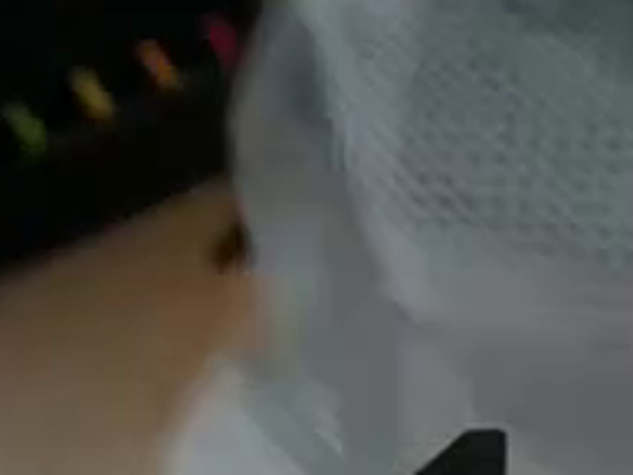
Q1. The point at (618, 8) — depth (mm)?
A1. 182 mm

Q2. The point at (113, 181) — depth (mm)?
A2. 393 mm

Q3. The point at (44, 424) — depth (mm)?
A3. 347 mm

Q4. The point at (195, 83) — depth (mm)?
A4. 378 mm

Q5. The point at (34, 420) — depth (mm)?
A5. 350 mm

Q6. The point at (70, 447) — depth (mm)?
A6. 336 mm

